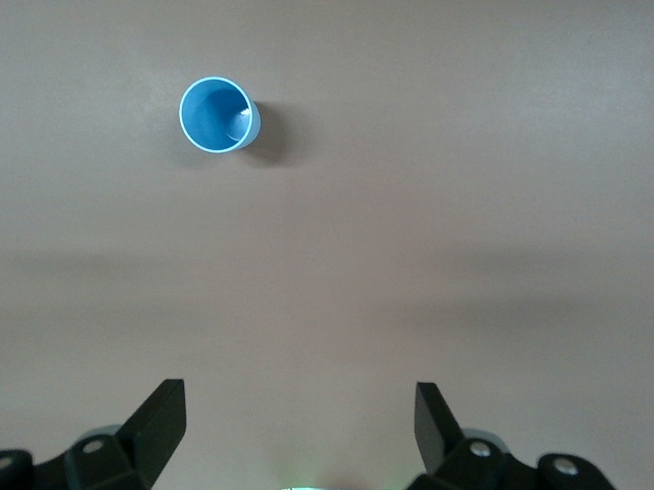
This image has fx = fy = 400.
The alignment correction needed for the cup in the end effector's frame is 0.127 metres left and 0.185 metres up.
The camera is separated from the cup by 0.503 metres.
